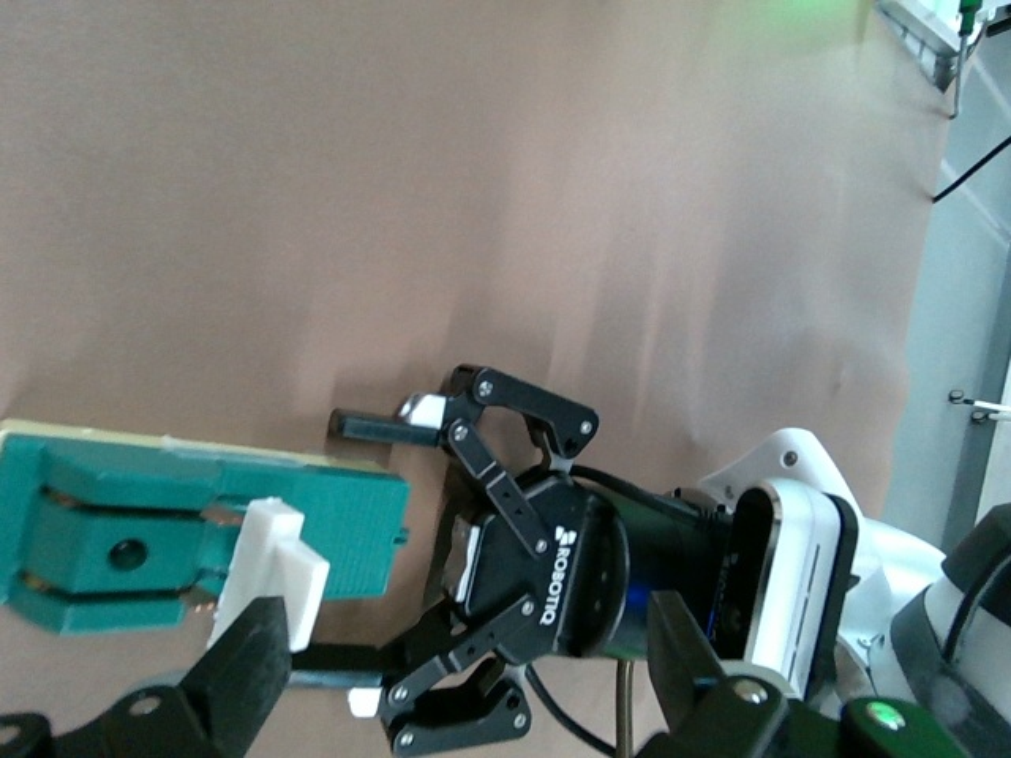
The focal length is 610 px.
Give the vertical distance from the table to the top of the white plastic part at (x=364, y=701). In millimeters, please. 26 mm
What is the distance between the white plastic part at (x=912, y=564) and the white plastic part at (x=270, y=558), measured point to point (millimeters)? 286 mm
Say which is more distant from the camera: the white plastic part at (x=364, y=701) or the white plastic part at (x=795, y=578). The white plastic part at (x=364, y=701)
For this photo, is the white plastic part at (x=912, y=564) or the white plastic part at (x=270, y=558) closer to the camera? The white plastic part at (x=270, y=558)
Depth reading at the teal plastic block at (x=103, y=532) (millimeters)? 148 mm
